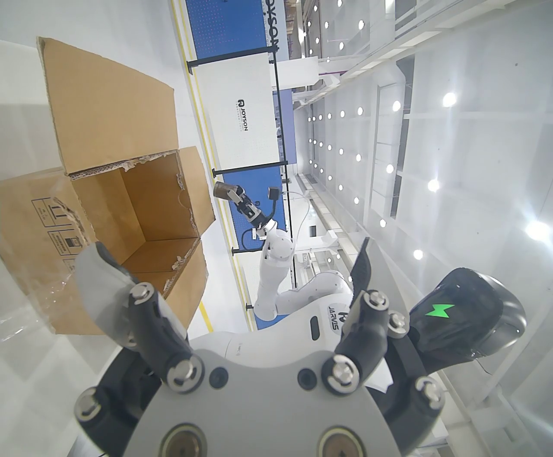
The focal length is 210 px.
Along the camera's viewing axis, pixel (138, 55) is 1.50 m out.
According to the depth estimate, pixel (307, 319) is 0.55 m from the camera.
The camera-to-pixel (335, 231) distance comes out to 8.08 m.
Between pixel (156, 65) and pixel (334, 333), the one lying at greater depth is pixel (156, 65).
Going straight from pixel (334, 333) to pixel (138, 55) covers 2.21 m.
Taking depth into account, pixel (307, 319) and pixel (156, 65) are 2.36 m apart.
